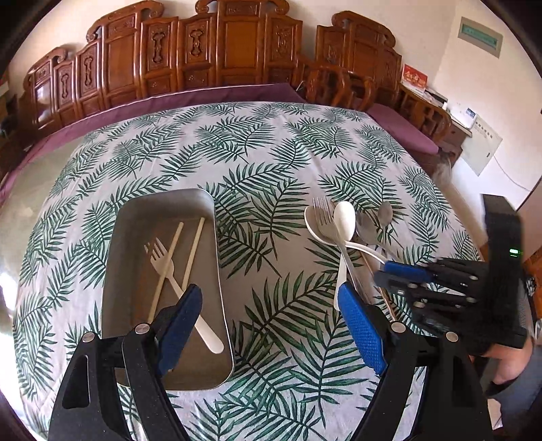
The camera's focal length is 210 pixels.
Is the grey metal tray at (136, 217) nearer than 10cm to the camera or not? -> Nope.
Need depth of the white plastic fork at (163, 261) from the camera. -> 22cm.
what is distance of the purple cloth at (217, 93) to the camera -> 84cm.
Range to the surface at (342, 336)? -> 20cm.
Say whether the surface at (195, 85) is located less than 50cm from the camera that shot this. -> Nope.
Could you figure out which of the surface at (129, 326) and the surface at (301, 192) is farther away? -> The surface at (301, 192).
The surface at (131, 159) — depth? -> 34cm.
